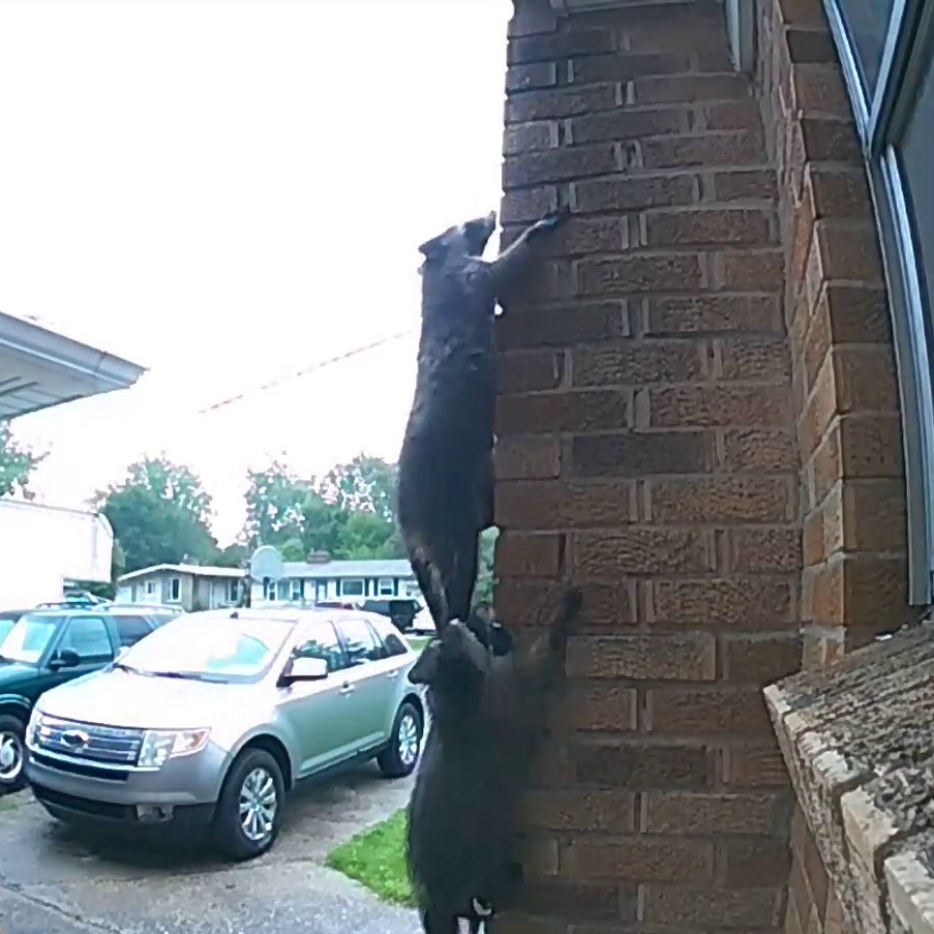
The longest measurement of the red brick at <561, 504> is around 0.19 m.
